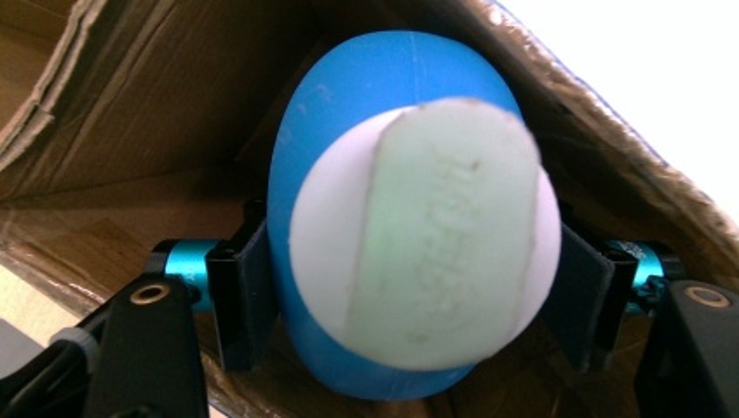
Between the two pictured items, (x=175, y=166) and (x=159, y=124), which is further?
(x=175, y=166)

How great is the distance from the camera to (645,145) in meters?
0.07

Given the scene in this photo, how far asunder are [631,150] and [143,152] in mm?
131

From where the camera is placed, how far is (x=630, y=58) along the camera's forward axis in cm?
22.1

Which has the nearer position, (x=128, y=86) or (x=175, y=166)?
(x=128, y=86)

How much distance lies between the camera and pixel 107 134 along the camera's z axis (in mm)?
97

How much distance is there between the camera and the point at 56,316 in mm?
267

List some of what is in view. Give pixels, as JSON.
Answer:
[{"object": "blue bottle", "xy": [365, 114]}]

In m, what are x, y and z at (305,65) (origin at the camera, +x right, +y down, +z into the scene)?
(-0.036, -0.081, 0.213)

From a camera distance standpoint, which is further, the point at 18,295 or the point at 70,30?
the point at 18,295

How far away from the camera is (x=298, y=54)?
0.20 meters

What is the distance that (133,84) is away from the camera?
0.304 feet

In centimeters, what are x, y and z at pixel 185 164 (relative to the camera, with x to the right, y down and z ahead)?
(-7.7, -1.9, 15.8)

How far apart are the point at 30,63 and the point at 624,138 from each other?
0.20m

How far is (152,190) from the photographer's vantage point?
0.13 meters

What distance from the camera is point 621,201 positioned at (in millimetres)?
90

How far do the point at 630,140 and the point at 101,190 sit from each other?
0.13 meters

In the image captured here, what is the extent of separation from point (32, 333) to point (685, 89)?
0.46 metres
